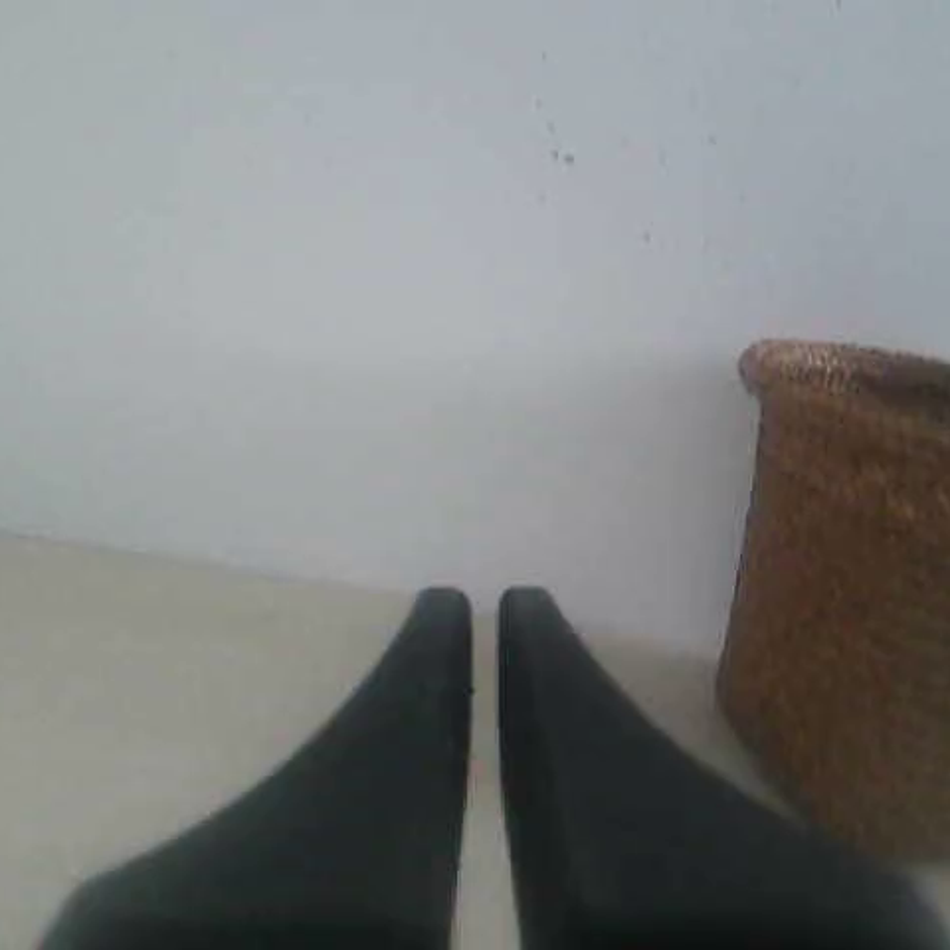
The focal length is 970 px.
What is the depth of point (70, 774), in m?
0.46
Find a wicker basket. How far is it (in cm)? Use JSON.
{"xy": [923, 671], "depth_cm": 47.1}
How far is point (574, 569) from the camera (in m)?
0.69
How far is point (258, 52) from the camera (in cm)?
58.4
